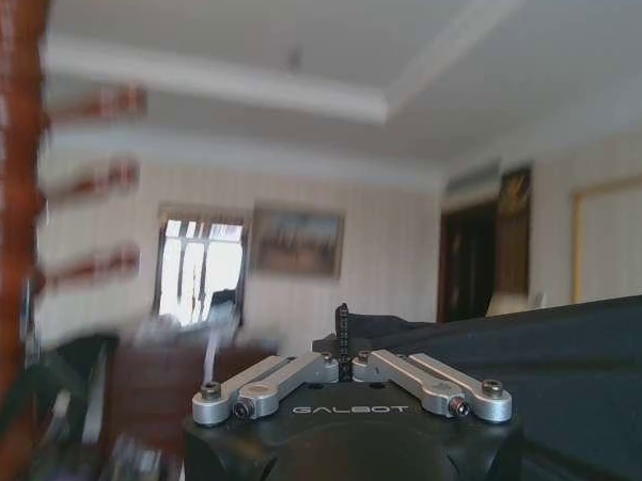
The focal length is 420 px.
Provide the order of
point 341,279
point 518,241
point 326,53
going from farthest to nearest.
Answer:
point 341,279 → point 518,241 → point 326,53

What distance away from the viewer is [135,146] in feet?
11.304

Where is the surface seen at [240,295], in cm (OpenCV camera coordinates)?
(-67.5, 47.0, 353.3)

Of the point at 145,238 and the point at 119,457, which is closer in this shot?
the point at 119,457

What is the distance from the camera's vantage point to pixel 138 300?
335.1 cm

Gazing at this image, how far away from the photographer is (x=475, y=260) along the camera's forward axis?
147.70 inches

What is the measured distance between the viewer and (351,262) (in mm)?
3846

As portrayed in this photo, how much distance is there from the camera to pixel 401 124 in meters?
3.028

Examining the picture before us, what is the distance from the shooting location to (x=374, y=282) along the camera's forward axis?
3.887 metres

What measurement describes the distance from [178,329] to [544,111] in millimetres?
2870

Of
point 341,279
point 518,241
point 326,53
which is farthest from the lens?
point 341,279

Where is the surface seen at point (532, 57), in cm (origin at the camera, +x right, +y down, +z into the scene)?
(104.2, -90.5, 209.6)

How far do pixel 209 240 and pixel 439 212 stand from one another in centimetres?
218.2

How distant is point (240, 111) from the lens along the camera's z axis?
2938 millimetres

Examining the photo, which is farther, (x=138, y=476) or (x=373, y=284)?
(x=373, y=284)

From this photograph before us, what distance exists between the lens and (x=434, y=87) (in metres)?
2.469

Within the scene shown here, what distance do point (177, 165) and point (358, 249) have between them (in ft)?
5.685

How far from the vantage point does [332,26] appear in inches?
82.76

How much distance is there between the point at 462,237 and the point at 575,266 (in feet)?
4.776

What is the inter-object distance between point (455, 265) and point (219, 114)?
8.107ft

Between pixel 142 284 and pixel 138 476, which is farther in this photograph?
pixel 142 284

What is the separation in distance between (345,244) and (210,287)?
1245mm

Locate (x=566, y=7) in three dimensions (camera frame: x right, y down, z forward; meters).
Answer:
(0.991, -0.939, 1.721)
